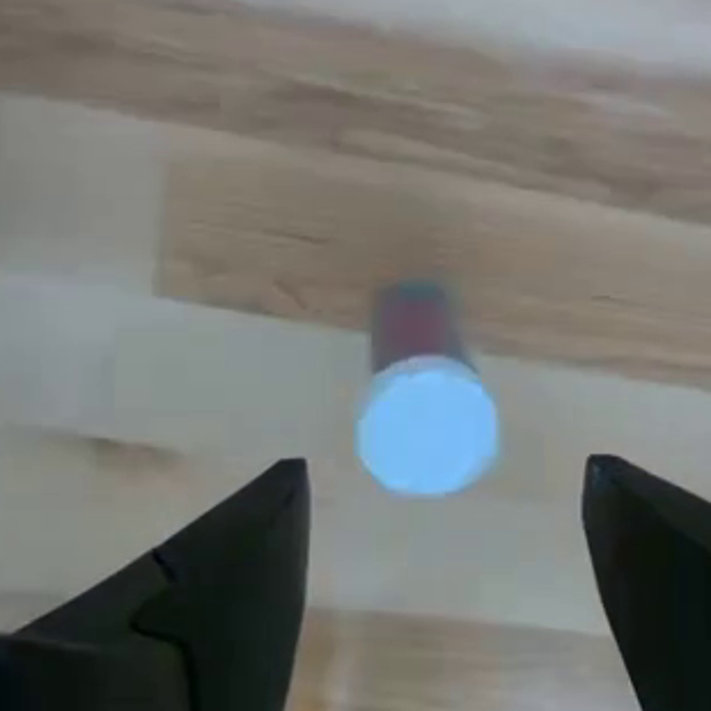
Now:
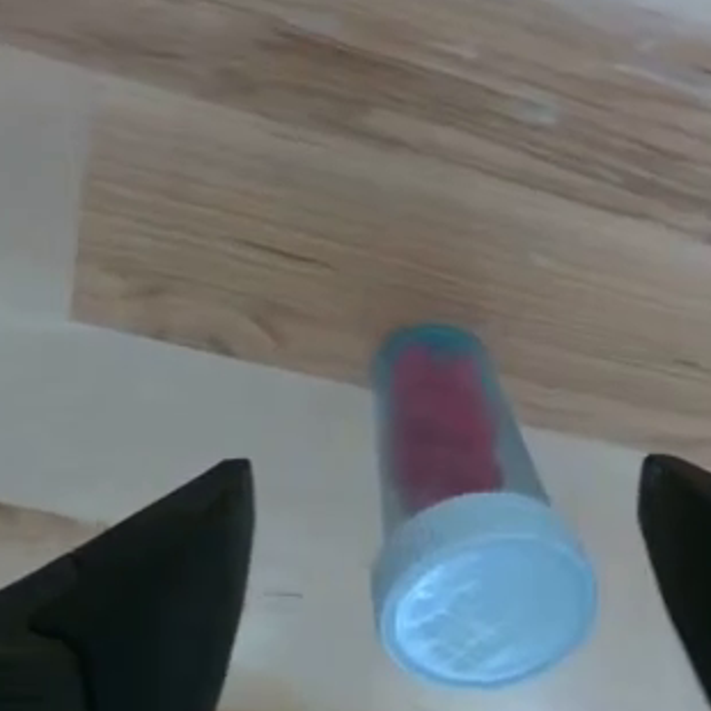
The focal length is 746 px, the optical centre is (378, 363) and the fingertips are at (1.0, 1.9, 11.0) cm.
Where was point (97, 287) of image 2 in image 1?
[174, 272]
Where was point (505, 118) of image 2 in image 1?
[448, 129]
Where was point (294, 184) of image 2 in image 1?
[304, 188]
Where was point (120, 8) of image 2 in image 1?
[178, 79]
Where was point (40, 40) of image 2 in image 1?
[125, 105]
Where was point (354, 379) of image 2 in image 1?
[354, 326]
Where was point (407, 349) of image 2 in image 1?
[388, 300]
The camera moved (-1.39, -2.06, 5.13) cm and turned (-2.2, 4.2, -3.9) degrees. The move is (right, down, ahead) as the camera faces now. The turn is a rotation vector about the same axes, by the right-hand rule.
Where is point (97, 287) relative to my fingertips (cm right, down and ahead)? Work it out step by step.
Same point in image 1: (174, 272)
Lens distortion: small
Corrected for the turn = (174, 272) rotated by (2.2, -4.2, 3.9) degrees = (120, 224)
Shift in y = 224 - 287 = -63 px
Pixels from centre = 224 - 363 = -139 px
Depth = (focal length * move down - pixels from centre * move ahead) / shift = (746 * (-2.06) - (-139) * 5.13) / (-63) = (-1536.76 - (-713.07)) / (-63) = -823.69 / (-63) = 13.1 cm
Right of the camera = (x - centre x) * depth / focal length = (97 - 378) * 13.1 / 746 = -4.9 cm
Down from the camera = (y - centre y) * depth / focal length = (287 - 363) * 13.1 / 746 = -1.3 cm
From the fingertips = (right, down, depth) - fingertips = (-4.9, -1.3, 13.1) - (1.0, 1.9, 11.0) = (-5.9, -3.2, 2.1) cm
Would the fingertips close on that exact spot? no
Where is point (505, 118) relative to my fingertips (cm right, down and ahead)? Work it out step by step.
Same point in image 1: (448, 129)
Lens distortion: small
Corrected for the turn = (448, 129) rotated by (2.2, -4.2, 3.9) degrees = (411, 102)
Shift in x = 411 - 505 = -94 px
Pixels from centre = 411 - 378 = 33 px
Depth = (focal length * move right - pixels from centre * move ahead) / shift = (746 * (-1.39) - 33 * 5.13) / (-94) = (-1036.94 - 169.29) / (-94) = -1206.23 / (-94) = 12.8 cm
Right of the camera = (x - centre x) * depth / focal length = (505 - 378) * 12.8 / 746 = 2.2 cm
Down from the camera = (y - centre y) * depth / focal length = (118 - 363) * 12.8 / 746 = -4.2 cm
From the fingertips = (right, down, depth) - fingertips = (2.2, -4.2, 12.8) - (1.0, 1.9, 11.0) = (1.2, -6.1, 1.8) cm
Would the fingertips close on that exact spot? no
